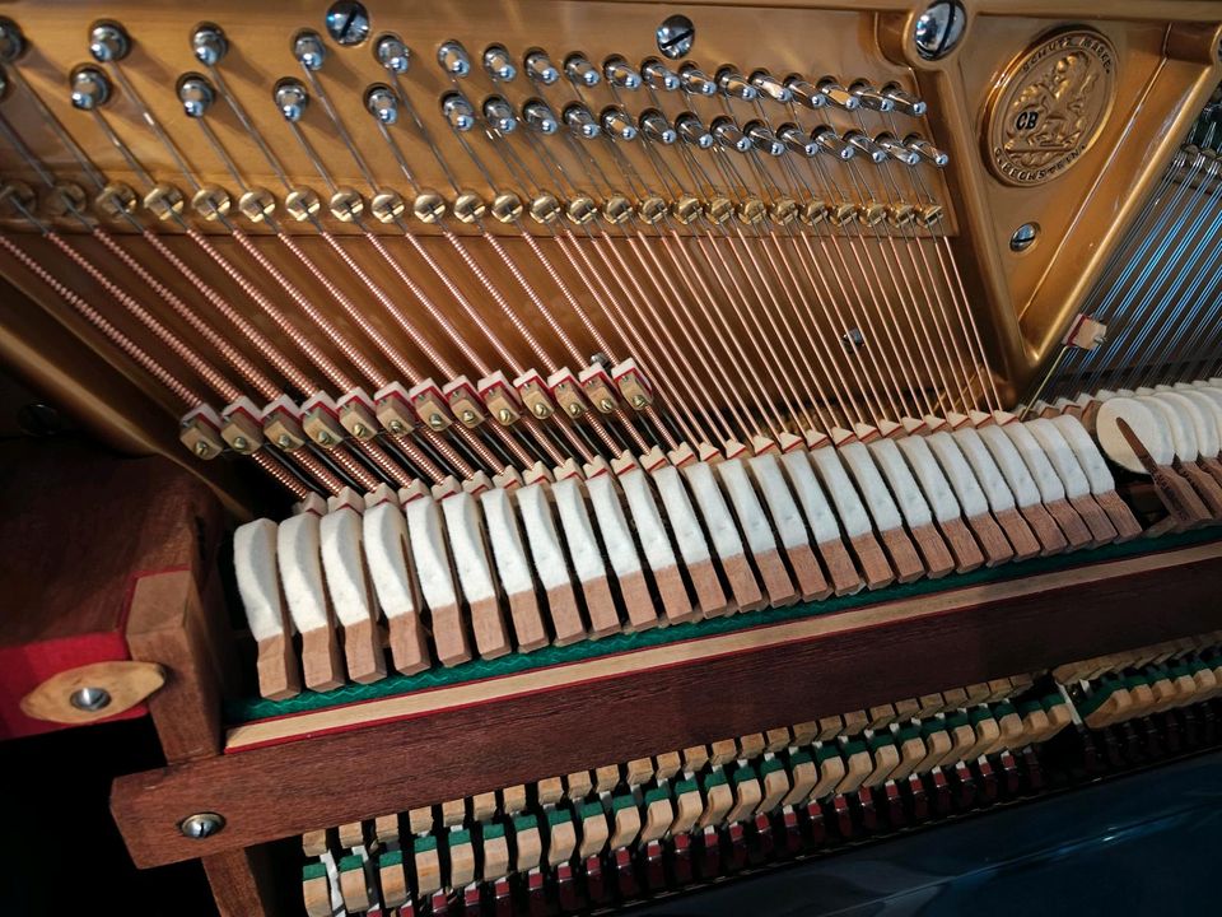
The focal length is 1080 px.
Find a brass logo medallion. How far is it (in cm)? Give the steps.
Location: (1050, 107)
Endpoints: (1002, 180), (1099, 35)
Apparent size = sqrt((1099 - 1002)^2 + (180 - 35)^2) = 174 px
Physical size ≈ 7.8 cm
Distance from the camera = focal length * physical size / apparent size = 1080 * 7.8 / 174 = 48.4 cm
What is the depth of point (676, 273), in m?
0.482
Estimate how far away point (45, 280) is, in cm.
39.9
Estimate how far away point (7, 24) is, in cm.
35.9
